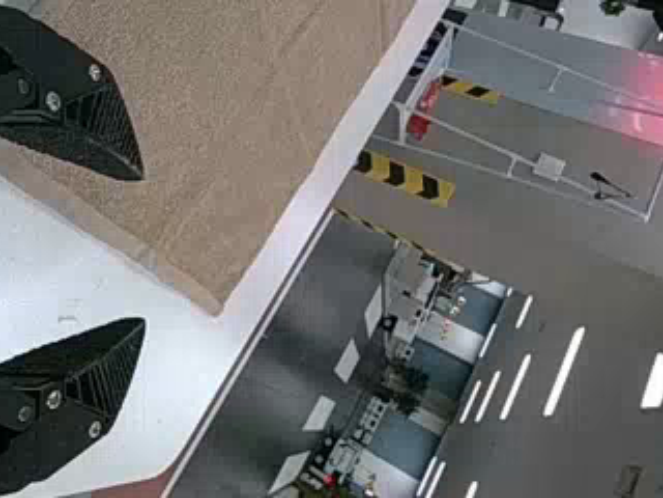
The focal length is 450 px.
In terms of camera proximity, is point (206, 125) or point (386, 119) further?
point (386, 119)

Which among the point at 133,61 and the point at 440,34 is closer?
the point at 133,61

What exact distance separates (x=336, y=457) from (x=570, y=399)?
490.8cm

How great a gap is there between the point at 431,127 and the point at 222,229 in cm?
219.1

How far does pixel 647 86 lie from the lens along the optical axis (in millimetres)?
2439

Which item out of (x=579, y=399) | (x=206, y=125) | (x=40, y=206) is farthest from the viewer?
(x=579, y=399)

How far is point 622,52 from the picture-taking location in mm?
2510

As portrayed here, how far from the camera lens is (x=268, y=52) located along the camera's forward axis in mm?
348

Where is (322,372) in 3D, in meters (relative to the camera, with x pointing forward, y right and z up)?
(5.764, -0.128, -1.578)

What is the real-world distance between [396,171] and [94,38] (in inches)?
87.42

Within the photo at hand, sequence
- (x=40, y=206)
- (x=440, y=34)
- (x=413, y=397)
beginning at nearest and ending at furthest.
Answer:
(x=40, y=206) → (x=440, y=34) → (x=413, y=397)

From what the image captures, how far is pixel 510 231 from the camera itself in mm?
2266

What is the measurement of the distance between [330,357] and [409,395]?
9515mm

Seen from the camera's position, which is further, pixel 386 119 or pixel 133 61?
pixel 386 119

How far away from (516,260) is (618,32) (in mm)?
8343

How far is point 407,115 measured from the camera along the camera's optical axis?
7.022 ft

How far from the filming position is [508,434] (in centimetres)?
714.7

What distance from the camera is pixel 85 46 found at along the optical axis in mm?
214

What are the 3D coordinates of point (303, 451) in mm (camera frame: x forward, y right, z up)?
(7118, -454, -3210)

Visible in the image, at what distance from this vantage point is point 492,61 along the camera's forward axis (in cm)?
252.2

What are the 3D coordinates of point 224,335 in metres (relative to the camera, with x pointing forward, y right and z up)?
(0.519, -0.125, -0.100)

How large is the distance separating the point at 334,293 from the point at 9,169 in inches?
172.98

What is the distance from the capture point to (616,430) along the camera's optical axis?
3968mm
